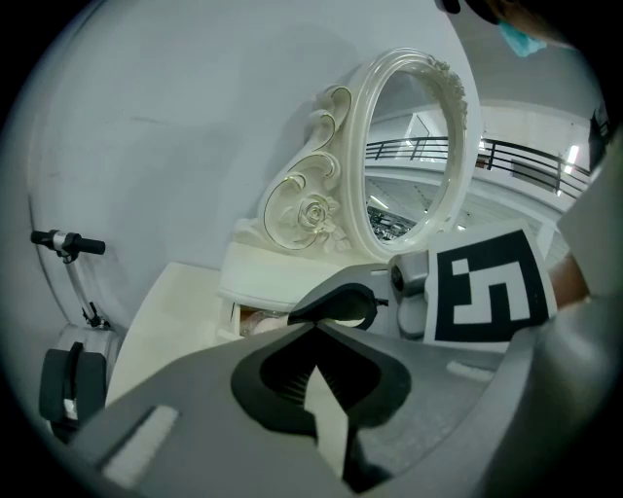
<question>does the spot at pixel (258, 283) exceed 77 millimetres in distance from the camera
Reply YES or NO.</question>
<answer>YES</answer>
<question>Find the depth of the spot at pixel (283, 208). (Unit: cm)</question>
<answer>roughly 24.3 centimetres</answer>
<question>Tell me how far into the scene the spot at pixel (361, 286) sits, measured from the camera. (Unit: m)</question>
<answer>roughly 0.123 metres</answer>
